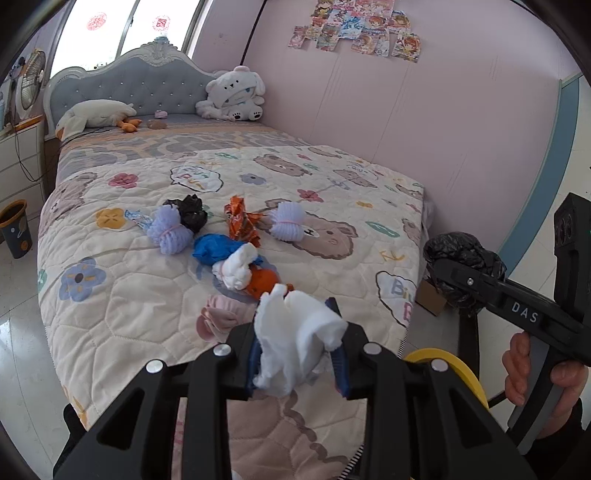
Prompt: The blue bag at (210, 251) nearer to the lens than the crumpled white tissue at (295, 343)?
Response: nope

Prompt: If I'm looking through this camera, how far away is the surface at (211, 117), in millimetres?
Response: Its depth is about 1736 millimetres.

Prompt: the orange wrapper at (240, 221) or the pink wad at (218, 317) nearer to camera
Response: the pink wad

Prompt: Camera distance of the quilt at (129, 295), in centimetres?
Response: It's about 21.6 centimetres away.

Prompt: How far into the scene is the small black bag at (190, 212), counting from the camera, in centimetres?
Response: Roughly 34.5 centimetres from the viewpoint.

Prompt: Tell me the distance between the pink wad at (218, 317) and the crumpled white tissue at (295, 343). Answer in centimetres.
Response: Somewhere around 12.8 centimetres.

